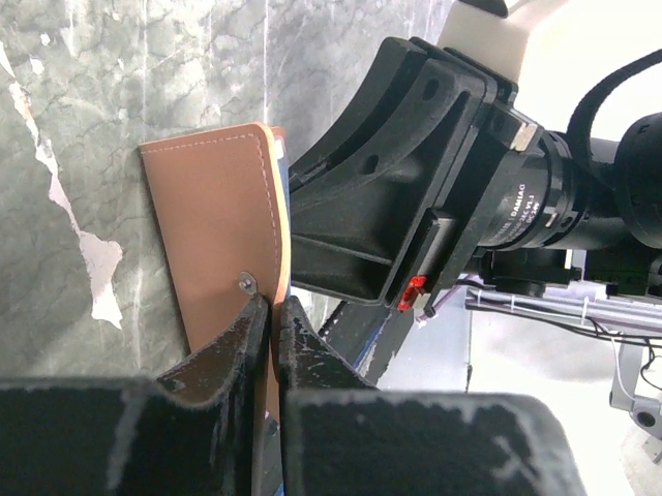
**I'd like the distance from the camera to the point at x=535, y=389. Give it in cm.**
roughly 104.0cm

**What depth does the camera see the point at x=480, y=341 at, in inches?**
roughly 42.6in

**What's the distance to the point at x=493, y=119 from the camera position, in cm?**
roughly 15.6cm

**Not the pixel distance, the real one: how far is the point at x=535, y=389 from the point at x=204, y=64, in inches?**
roughly 42.2in

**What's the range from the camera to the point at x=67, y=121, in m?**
roughly 0.136m

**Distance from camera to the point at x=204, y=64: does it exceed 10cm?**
yes

